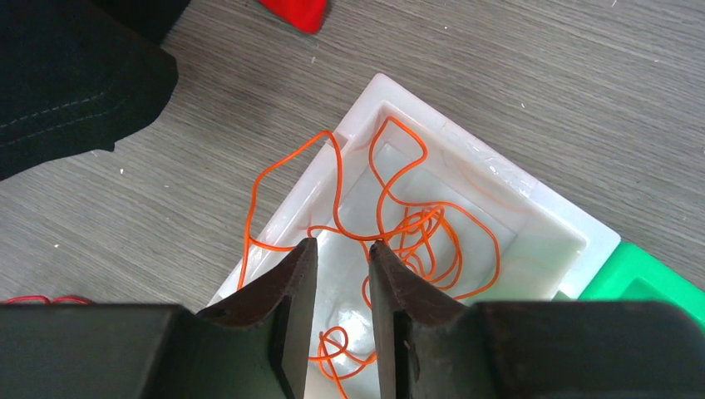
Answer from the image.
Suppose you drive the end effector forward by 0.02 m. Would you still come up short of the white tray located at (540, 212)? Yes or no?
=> no
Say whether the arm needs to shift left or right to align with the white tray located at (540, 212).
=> right
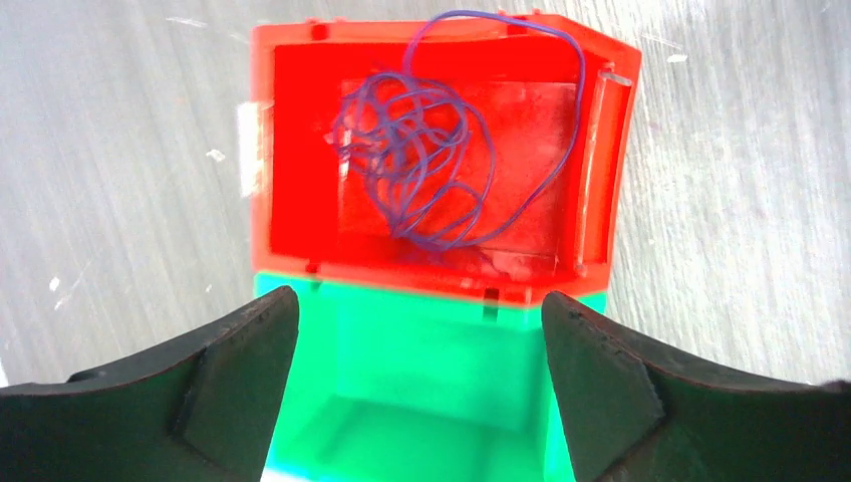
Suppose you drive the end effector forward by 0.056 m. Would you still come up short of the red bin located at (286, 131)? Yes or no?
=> yes
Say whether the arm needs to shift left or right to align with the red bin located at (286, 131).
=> left
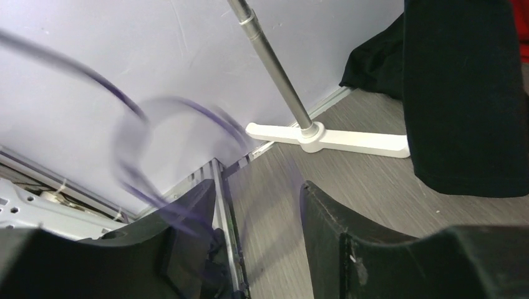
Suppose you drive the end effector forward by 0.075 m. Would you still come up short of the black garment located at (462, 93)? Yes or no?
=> no
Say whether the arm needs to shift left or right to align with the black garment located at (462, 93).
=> right
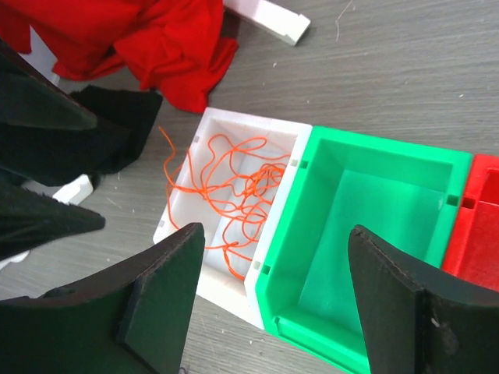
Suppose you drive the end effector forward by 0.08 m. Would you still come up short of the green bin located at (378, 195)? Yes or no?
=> yes
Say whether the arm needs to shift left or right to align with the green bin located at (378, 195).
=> right
